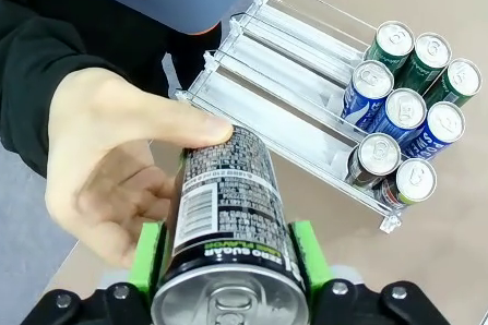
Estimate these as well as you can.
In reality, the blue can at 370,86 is 1.9 in wide.
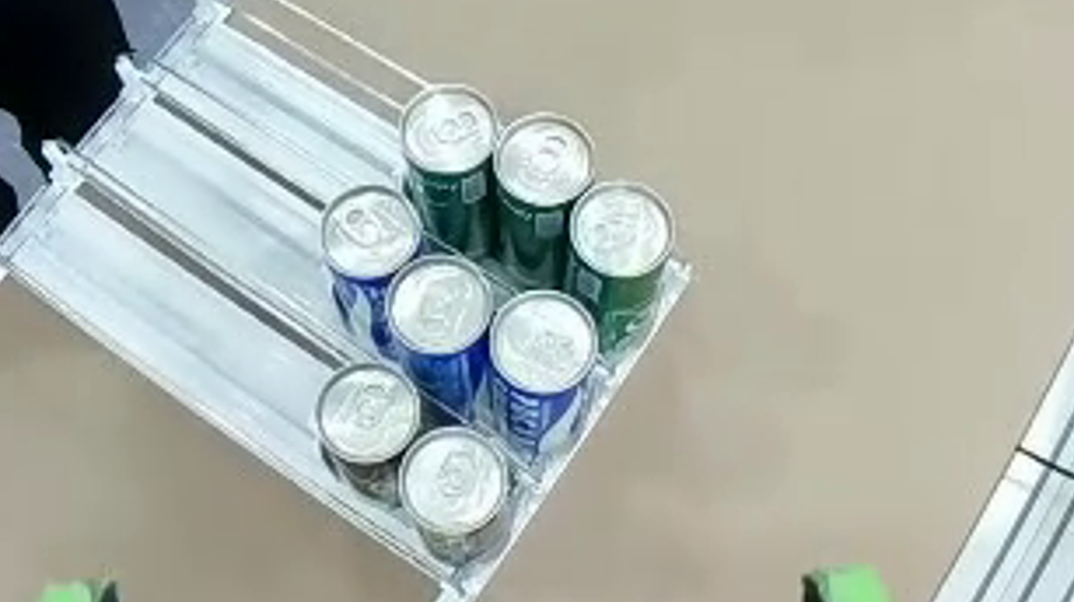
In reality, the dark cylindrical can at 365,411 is 1.9 in wide.
